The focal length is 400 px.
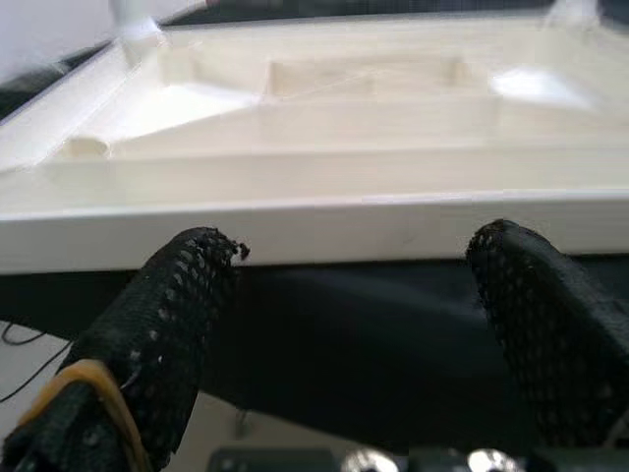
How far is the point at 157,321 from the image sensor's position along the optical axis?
0.065 metres

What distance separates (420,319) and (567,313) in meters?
0.066

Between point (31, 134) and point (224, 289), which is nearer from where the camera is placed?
point (224, 289)

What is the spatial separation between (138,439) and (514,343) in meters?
0.071

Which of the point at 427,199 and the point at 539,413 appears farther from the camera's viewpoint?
the point at 427,199

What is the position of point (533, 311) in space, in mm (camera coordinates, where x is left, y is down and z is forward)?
(-41, 15, 74)

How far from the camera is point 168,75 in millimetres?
315

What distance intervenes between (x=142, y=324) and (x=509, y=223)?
8.0cm

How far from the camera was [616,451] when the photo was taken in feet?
0.167

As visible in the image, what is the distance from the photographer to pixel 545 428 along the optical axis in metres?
0.069

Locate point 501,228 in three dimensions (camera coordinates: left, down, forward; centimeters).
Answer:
(-4.3, -0.1, 9.0)

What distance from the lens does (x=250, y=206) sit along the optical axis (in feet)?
0.421

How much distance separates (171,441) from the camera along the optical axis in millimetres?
67

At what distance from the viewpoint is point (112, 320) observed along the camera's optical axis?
63 millimetres

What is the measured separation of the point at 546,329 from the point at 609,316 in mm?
11

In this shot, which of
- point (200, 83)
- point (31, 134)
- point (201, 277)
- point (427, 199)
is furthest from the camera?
point (200, 83)

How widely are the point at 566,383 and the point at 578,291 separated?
0.015 m

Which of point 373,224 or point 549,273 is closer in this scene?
point 549,273

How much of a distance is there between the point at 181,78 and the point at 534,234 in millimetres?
303

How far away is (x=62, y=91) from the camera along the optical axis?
0.770 ft

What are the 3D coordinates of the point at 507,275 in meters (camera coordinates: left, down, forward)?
(-0.040, 0.009, 0.082)

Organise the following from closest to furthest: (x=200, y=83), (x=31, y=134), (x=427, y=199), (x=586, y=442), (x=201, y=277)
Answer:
1. (x=586, y=442)
2. (x=201, y=277)
3. (x=427, y=199)
4. (x=31, y=134)
5. (x=200, y=83)

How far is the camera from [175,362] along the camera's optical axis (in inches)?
2.67
